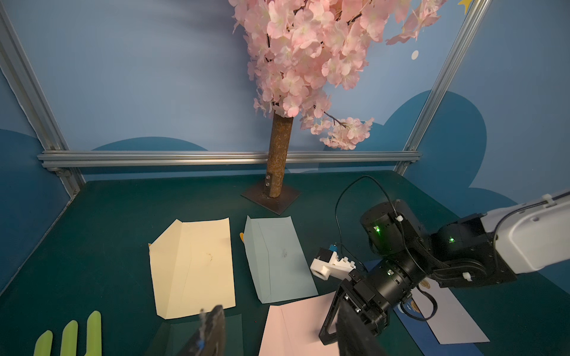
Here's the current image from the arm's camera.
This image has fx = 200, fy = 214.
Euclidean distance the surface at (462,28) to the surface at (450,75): 0.120 m
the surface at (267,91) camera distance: 0.405 m
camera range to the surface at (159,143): 0.558 m
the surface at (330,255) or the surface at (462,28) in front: the surface at (330,255)
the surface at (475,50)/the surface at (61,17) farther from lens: the surface at (475,50)
